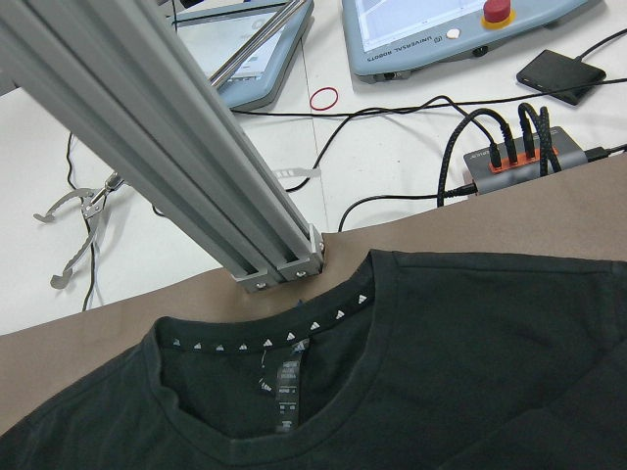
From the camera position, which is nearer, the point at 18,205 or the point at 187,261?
the point at 187,261

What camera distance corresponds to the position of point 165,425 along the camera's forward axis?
318 millimetres

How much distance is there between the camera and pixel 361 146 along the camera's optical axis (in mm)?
541

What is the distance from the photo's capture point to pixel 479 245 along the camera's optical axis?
12.20 inches

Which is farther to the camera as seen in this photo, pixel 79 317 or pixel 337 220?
pixel 337 220

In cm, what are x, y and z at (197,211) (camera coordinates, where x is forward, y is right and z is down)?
(26.7, -6.9, -1.3)

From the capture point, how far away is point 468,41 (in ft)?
1.70

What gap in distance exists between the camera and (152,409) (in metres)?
0.33

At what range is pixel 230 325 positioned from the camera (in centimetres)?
33.9

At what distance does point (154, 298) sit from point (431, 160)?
316mm

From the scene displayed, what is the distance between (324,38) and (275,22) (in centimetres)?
8.4

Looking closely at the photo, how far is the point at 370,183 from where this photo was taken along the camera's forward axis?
0.51 m

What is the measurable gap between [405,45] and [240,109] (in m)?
0.24

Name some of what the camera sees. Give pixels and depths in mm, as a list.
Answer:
- aluminium post [197, 165]: 233 mm
- collar [294, 331]: 318 mm

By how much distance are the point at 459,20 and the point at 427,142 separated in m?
0.17

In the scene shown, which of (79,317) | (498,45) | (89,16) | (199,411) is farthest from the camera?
(498,45)

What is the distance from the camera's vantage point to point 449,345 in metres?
0.28

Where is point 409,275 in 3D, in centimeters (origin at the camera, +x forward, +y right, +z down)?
(30.3, 6.4, 2.8)
